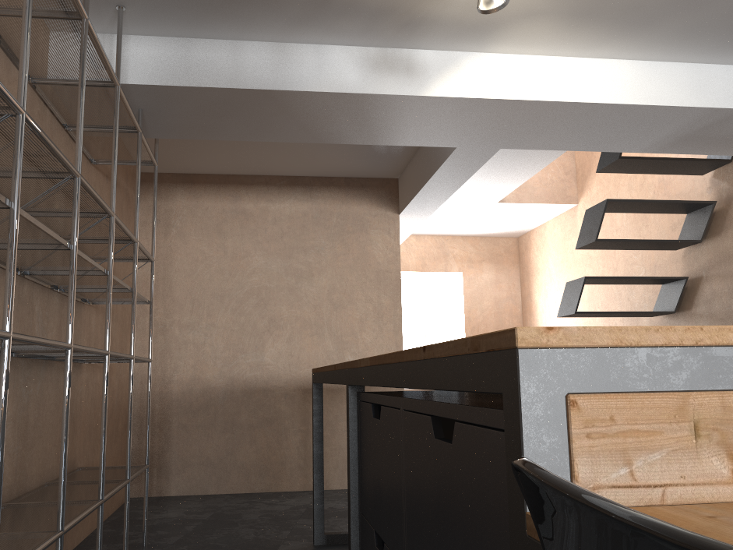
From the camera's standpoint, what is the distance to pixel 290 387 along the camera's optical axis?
18.2ft

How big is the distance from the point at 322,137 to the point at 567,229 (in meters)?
4.06

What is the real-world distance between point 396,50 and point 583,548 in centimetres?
332

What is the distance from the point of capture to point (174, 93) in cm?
331

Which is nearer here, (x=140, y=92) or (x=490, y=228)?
(x=140, y=92)

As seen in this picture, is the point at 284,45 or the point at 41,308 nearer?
the point at 41,308

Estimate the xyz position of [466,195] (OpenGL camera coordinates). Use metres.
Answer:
(0.96, 0.75, -6.60)

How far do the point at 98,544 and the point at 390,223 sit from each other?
3.77 meters

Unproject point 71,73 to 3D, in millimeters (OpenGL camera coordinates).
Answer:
(-1224, 835, -2835)

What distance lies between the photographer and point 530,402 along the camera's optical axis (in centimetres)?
79

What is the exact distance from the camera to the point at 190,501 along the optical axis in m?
5.06

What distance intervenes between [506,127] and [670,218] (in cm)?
228

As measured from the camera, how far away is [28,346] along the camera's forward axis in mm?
2188

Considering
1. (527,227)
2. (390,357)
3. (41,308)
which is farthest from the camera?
(527,227)

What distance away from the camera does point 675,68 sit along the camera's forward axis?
3.65 metres

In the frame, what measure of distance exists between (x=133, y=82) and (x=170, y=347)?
9.00 feet

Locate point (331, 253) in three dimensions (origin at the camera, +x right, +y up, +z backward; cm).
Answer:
(-29, 18, -577)

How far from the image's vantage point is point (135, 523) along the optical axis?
4.29m

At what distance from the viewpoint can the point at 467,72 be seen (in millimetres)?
3466

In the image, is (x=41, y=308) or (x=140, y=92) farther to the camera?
(x=140, y=92)

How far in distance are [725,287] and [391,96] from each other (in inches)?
114

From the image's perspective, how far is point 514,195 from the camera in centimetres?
692

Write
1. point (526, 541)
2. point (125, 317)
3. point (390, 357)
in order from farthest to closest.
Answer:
point (125, 317) > point (390, 357) > point (526, 541)
